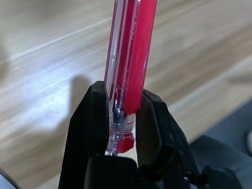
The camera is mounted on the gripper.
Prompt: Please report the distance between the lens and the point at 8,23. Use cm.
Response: Somewhere near 24.2 cm.

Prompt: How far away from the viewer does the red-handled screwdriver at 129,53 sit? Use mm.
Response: Maybe 102 mm.

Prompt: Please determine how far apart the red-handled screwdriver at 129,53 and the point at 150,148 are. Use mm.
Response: They're about 44 mm apart.

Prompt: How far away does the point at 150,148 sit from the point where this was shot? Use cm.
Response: Estimated at 9.0 cm.

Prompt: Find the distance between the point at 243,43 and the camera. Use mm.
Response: It's roughly 324 mm from the lens.

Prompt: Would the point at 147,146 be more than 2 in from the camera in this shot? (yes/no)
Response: Yes

